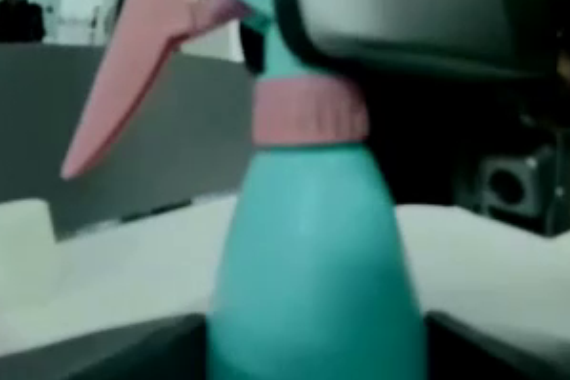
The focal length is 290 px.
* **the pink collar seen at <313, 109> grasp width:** 2 cm
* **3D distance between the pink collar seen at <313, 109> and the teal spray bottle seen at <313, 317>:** 5 cm
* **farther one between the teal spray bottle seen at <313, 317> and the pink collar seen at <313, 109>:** The pink collar
